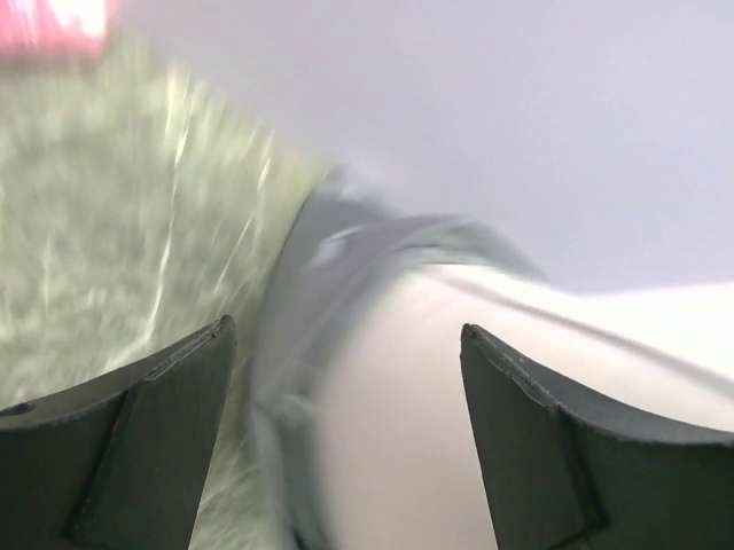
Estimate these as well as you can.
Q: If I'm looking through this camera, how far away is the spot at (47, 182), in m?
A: 0.361m
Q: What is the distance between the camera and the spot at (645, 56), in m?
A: 0.369m
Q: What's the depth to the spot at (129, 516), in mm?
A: 84mm
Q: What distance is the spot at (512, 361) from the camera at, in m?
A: 0.105m
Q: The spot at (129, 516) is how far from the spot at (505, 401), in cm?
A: 8.0cm
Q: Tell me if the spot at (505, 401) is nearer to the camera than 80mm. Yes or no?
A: No
